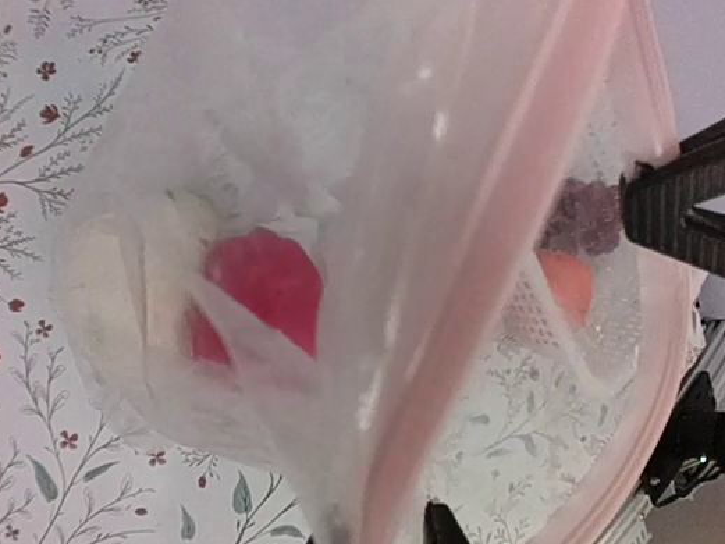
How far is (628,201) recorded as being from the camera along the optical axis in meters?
0.098

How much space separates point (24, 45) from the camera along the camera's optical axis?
282mm

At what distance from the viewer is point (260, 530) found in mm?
301

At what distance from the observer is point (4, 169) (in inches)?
10.63

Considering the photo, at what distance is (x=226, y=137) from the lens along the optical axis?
340 mm

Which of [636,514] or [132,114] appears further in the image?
[636,514]

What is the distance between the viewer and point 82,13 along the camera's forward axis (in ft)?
0.997

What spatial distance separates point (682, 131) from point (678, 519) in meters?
0.528

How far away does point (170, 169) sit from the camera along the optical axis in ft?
1.054

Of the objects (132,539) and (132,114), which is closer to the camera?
(132,539)

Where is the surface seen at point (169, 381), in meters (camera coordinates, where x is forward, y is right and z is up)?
(0.297, -0.131, -0.073)

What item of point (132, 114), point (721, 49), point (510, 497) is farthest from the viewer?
point (721, 49)

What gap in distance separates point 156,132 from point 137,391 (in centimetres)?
18.4

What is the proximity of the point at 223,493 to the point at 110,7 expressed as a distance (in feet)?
1.271

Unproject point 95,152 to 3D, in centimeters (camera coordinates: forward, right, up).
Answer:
(29.8, -19.3, 8.6)

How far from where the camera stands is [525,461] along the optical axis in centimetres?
39.2

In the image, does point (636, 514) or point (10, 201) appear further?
point (636, 514)

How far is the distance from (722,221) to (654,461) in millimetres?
506

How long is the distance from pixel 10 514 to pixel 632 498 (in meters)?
0.603

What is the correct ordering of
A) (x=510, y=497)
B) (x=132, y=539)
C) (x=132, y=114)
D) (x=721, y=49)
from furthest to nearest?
(x=721, y=49) → (x=510, y=497) → (x=132, y=114) → (x=132, y=539)

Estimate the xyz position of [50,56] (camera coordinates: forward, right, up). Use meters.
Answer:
(0.291, -0.245, 0.168)

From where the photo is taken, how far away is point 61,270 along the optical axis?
0.279m

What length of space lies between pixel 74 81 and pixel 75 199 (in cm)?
9.6
